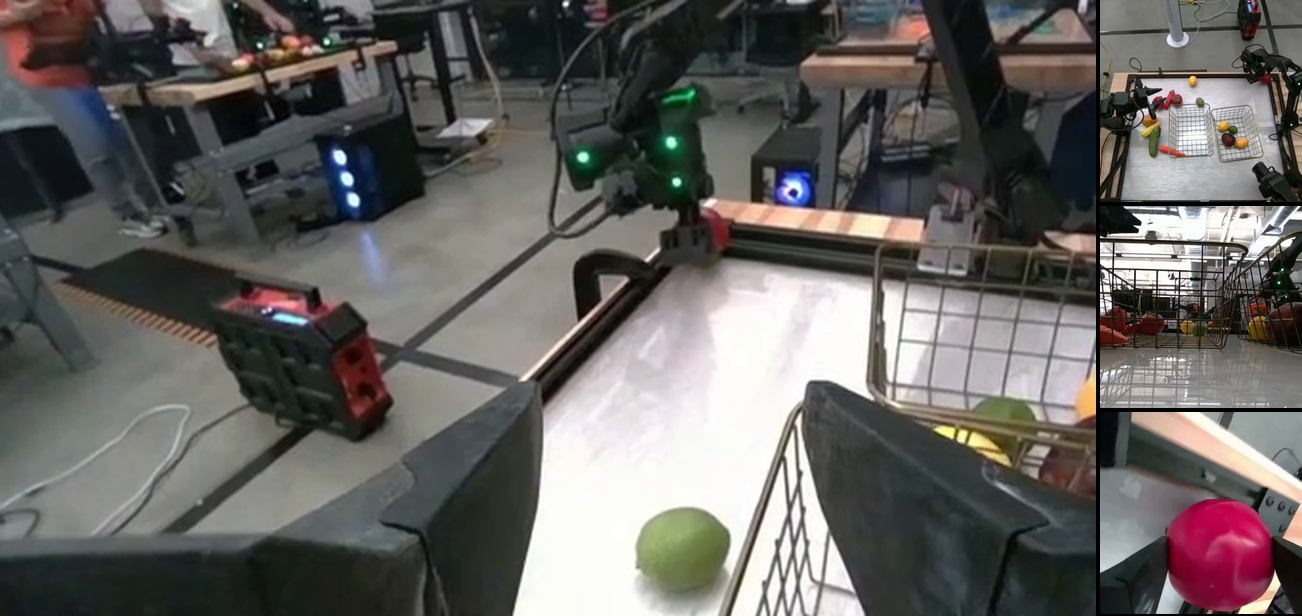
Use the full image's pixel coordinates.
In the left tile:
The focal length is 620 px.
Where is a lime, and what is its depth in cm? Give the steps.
Location: (681, 548)
Opposite edges: (683, 508), (683, 595)
Size in the image = 595 − 508 = 87 px
Physical size ≈ 5.4 cm
Distance = focal length × physical size / size in the image = 620 × 5.4 / 87 = 38.5 cm
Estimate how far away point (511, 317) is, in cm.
245.7
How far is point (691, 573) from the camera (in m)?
0.381
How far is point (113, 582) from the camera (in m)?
0.036
